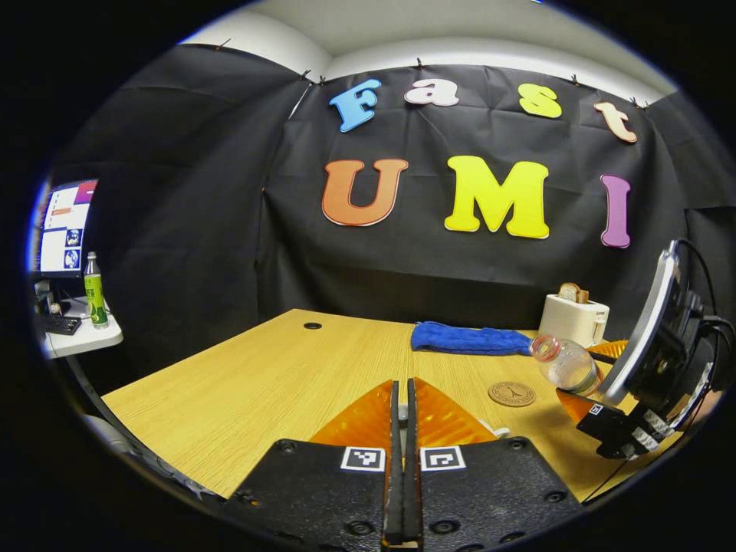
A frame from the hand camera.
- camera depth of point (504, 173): 62 cm
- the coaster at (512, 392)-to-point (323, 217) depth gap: 51 cm
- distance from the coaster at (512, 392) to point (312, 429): 32 cm
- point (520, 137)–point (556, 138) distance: 14 cm
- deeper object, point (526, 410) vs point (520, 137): Point (520, 137)
